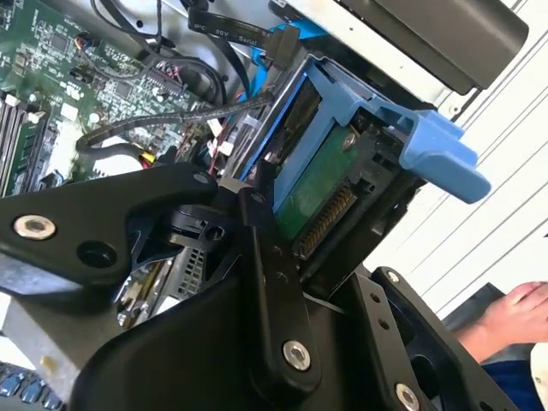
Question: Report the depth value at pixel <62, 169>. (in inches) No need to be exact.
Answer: About 13 in.

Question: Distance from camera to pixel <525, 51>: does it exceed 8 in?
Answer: Yep.

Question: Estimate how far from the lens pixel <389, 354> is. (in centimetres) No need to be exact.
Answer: About 8 cm.

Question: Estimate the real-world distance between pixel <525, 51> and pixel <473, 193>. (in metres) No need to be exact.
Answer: About 0.30 m.

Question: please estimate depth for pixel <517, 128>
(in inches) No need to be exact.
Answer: About 13 in.

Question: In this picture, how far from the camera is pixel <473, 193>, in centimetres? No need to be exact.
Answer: About 8 cm.

